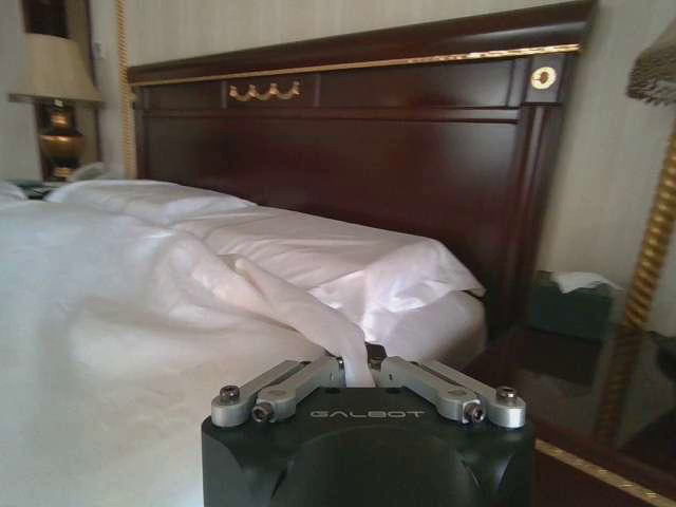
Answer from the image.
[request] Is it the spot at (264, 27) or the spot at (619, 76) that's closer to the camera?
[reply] spot at (619, 76)
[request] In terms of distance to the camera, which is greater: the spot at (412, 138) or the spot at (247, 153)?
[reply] spot at (247, 153)
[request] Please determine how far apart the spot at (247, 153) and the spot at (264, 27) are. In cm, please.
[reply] 43.1
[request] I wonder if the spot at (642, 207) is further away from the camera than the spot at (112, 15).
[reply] no
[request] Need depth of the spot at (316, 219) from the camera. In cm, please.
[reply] 117.3
